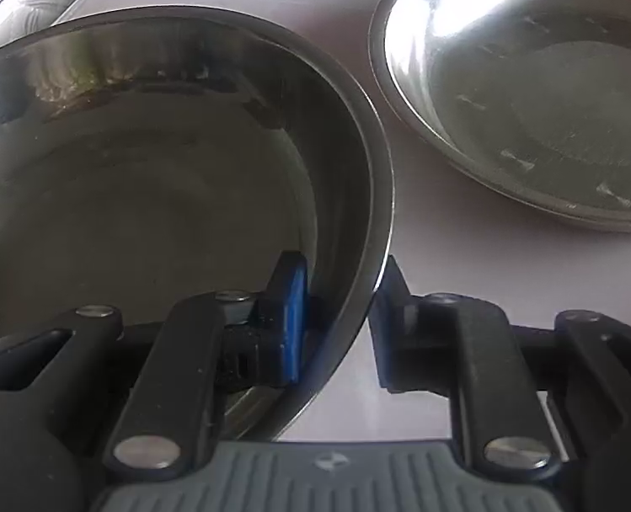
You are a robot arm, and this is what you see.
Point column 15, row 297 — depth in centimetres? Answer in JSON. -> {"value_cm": 18.7}
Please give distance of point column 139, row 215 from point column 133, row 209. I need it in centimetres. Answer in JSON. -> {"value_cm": 0.3}
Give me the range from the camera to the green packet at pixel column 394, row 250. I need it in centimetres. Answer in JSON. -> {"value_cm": null}
